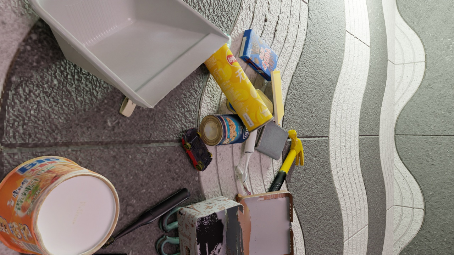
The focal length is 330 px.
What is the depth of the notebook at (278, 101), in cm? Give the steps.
Edges: (275, 70), (280, 124)
Physical size ≈ 16.1 cm
Size in pixels = sqrt((280 - 275)^2 + (124 - 70)^2) = 54 px
Distance = focal length * physical size / size in pixels = 330 * 16.1 / 54 = 98.4 cm
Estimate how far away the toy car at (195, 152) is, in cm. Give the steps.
Edges: (183, 131), (206, 168)
Physical size ≈ 9.8 cm
Size in pixels = sqrt((206 - 183)^2 + (168 - 131)^2) = 44 px
Distance = focal length * physical size / size in pixels = 330 * 9.8 / 44 = 73.5 cm
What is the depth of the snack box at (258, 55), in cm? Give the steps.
Edges: (245, 30), (270, 80)
Physical size ≈ 16.4 cm
Size in pixels = sqrt((270 - 245)^2 + (80 - 30)^2) = 56 px
Distance = focal length * physical size / size in pixels = 330 * 16.4 / 56 = 96.6 cm
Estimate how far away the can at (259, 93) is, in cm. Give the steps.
Edges: (226, 104), (272, 103)
Physical size ≈ 12.4 cm
Size in pixels = sqrt((272 - 226)^2 + (104 - 103)^2) = 46 px
Distance = focal length * physical size / size in pixels = 330 * 12.4 / 46 = 89.0 cm
